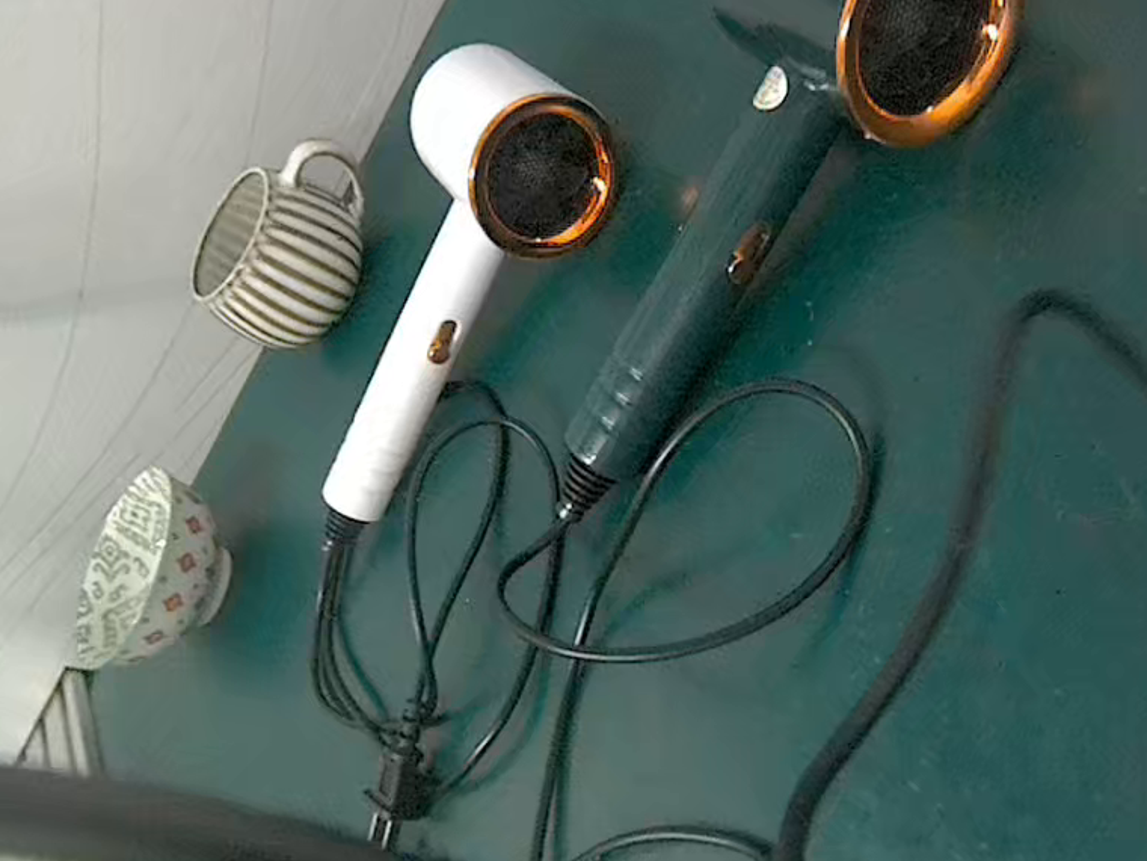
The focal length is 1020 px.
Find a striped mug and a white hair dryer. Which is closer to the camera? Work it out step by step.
Striped mug: pixel (279, 262), depth ≈ 64.0 cm
White hair dryer: pixel (510, 142), depth ≈ 48.5 cm
Depths: 48.5 < 64.0
Answer: white hair dryer
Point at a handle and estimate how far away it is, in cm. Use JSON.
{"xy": [681, 324], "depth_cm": 40.4}
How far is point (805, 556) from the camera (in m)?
0.361
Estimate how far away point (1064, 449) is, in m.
0.311
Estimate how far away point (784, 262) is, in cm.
41.9
